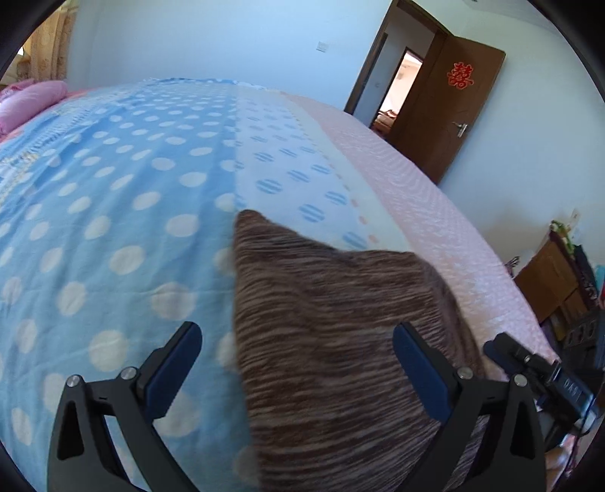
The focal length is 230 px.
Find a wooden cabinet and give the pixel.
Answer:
(552, 280)

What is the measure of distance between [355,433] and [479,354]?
6.02 inches

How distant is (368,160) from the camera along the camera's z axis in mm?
453

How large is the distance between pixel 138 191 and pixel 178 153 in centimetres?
9.1

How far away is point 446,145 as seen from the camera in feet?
5.456

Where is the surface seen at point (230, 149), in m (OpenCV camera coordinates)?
(-0.091, -0.150, 0.286)

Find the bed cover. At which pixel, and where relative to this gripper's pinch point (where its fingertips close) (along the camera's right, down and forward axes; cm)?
(114, 212), offset (-16.1, -7.6, 2.6)

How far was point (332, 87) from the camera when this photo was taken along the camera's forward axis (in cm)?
165.7

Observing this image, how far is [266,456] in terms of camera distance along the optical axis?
78mm

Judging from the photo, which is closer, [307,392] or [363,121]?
[307,392]

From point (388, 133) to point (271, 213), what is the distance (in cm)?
283.5

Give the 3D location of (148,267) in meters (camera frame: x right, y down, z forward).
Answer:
(-0.111, 0.006, 0.150)

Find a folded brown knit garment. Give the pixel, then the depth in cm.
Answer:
(340, 341), 13.7 cm

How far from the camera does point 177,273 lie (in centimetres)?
15.9

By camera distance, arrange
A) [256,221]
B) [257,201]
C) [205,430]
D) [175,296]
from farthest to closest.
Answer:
[257,201], [256,221], [175,296], [205,430]

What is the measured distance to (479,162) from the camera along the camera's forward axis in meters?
1.435

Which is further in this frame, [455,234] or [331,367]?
[455,234]

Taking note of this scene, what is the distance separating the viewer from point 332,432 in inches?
3.77

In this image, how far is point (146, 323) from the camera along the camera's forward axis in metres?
0.128

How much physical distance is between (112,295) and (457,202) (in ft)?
7.647

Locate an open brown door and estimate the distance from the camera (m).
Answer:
(454, 110), 1.473 m
